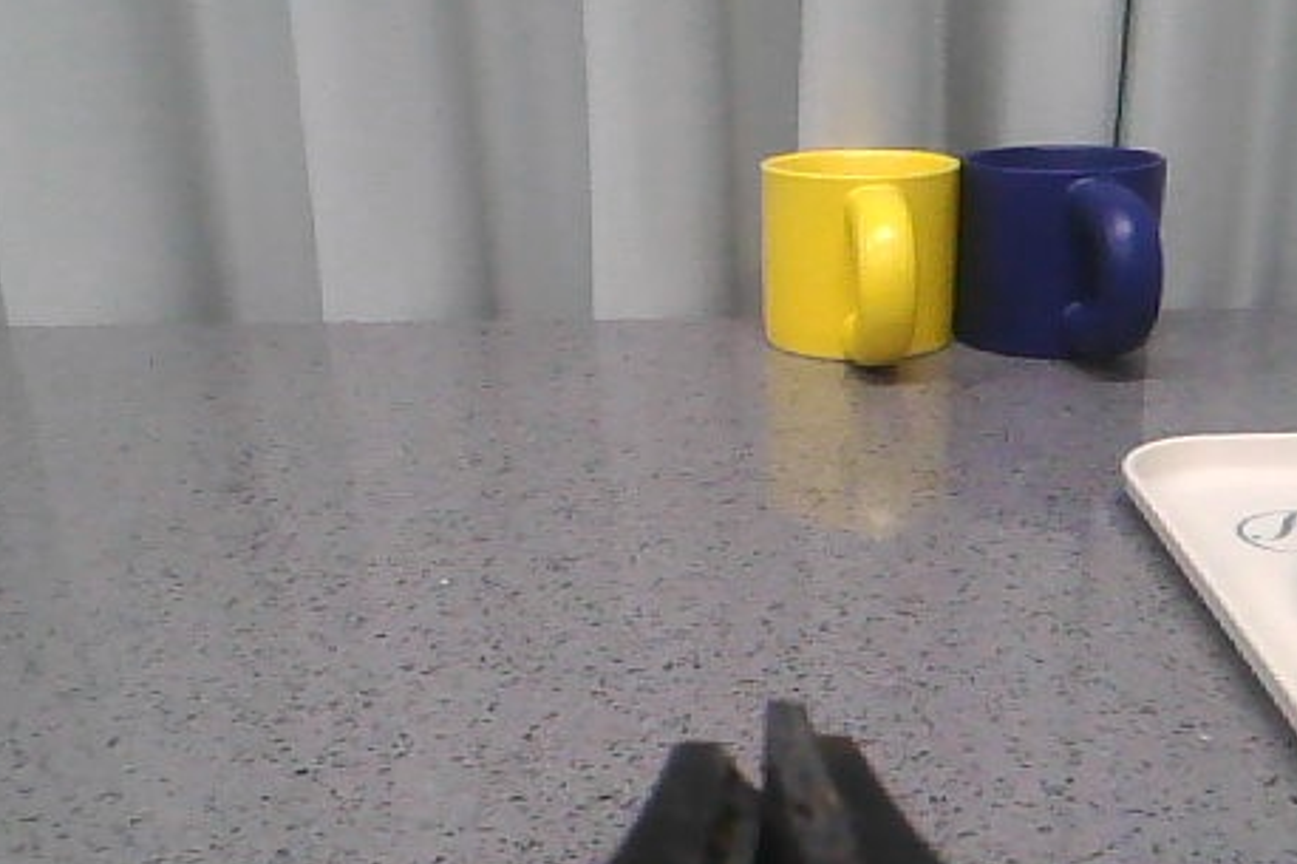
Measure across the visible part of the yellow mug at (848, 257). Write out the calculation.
Actual span ~ 8.4 cm
Edges: (763, 257), (952, 257)
Span in the image = 952 - 763 = 189 px
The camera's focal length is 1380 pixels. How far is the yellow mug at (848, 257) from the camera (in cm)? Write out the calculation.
Distance = focal length * actual span / span in the image = 1380 * 8.4 / 189 = 61.3 cm
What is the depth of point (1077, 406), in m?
0.54
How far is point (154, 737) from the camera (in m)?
0.32
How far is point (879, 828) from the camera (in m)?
0.10
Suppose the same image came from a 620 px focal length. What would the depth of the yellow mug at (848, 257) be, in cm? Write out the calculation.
Distance = focal length * actual span / span in the image = 620 * 8.4 / 189 = 27.6 cm
